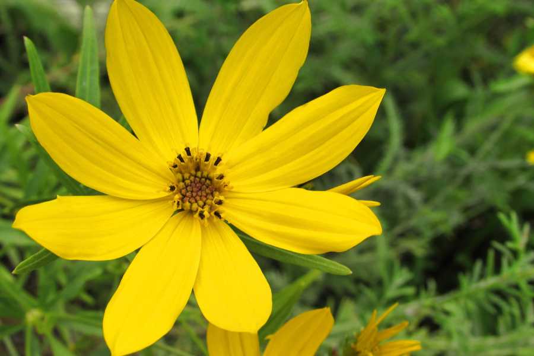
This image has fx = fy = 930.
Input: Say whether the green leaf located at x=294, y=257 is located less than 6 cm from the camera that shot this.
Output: No
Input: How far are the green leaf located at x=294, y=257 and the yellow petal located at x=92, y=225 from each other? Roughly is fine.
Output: ~3 cm
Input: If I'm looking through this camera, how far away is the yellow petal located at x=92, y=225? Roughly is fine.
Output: The depth is 13 cm.
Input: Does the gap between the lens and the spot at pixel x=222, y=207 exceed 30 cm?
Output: No
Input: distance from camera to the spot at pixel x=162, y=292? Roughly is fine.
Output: 13 cm from the camera.
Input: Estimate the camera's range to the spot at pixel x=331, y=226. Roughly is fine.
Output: Estimated at 13 cm.
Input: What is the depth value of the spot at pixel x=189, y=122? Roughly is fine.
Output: I'd say 14 cm.
